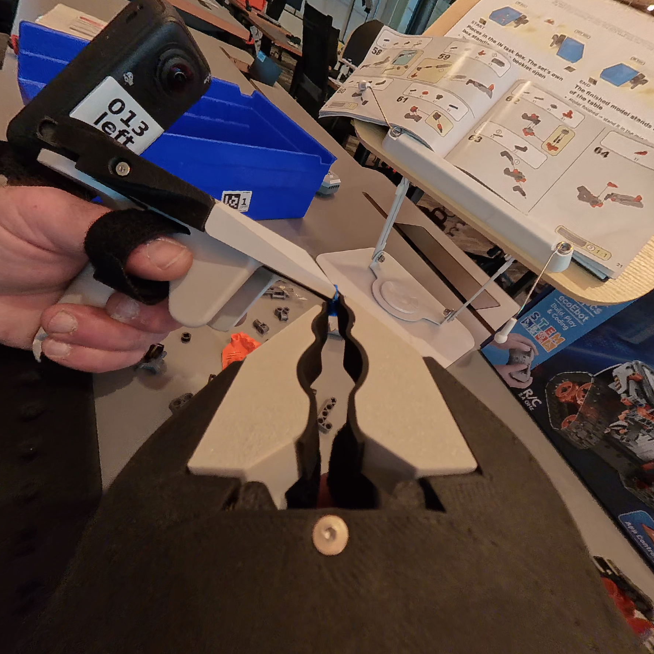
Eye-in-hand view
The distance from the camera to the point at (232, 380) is 86 mm.
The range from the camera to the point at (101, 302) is 159 mm.
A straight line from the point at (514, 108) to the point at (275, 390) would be 365 mm long.
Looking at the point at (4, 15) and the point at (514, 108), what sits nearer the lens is the point at (514, 108).
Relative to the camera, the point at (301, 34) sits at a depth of 4949 mm.
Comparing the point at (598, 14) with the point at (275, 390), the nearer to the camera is the point at (275, 390).
